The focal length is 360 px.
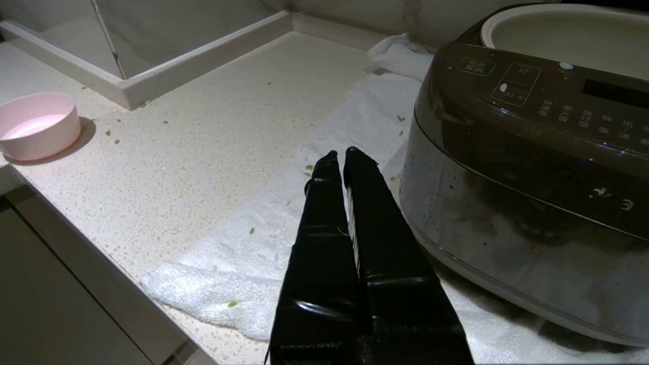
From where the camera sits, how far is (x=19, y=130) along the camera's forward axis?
522mm

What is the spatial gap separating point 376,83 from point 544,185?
44.2 centimetres

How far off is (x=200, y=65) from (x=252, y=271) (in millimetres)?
445

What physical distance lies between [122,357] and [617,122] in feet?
3.313

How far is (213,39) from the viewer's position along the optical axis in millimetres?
665

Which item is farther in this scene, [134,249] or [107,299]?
[107,299]

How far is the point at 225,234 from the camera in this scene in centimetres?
38.5

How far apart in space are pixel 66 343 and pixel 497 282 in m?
0.805

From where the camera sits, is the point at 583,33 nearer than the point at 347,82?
Yes

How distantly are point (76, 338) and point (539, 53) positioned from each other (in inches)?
36.23

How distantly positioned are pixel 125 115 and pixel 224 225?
0.304 meters

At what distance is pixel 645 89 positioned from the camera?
0.207m

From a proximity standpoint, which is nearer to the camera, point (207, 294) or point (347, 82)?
point (207, 294)

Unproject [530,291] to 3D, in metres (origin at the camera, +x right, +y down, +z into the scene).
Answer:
(0.144, 0.076, 0.257)

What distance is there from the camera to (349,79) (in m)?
0.630

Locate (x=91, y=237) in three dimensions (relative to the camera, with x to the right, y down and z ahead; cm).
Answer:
(-25.9, 6.1, 39.3)

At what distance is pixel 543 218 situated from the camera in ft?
0.709

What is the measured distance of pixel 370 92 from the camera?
59.2 centimetres

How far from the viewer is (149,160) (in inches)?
18.96

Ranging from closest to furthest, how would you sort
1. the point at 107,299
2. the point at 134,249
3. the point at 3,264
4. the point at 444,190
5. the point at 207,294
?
the point at 444,190
the point at 207,294
the point at 134,249
the point at 3,264
the point at 107,299

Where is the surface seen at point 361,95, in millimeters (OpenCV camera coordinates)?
(59, -141, 587)

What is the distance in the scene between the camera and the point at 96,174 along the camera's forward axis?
18.33 inches

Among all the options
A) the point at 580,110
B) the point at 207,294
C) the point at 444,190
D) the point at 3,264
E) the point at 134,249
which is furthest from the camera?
the point at 3,264
